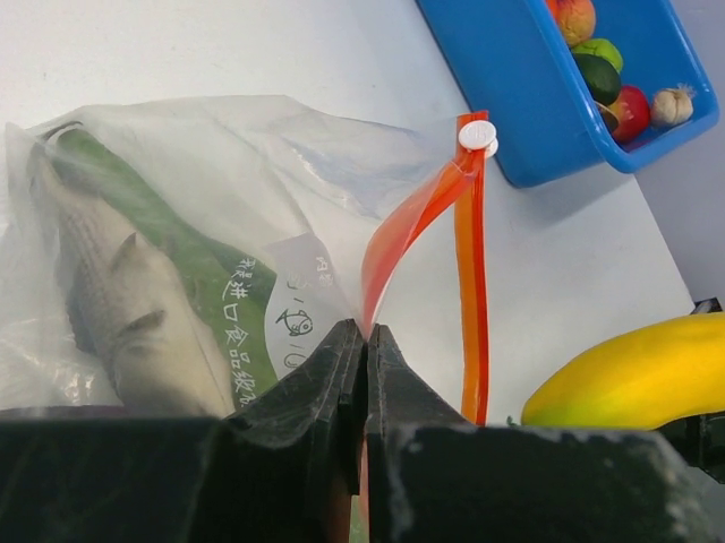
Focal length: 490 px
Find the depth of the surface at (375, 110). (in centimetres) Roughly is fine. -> Its depth is about 45cm.
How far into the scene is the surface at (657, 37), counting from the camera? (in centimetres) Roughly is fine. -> I'd estimate 58cm.
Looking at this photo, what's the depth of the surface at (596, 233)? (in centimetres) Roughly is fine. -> About 58cm.
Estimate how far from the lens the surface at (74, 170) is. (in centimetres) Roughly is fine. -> Estimated at 29cm.
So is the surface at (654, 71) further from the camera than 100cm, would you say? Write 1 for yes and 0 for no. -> 0
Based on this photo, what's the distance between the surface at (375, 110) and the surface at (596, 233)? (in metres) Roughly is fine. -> Close to 0.32m.
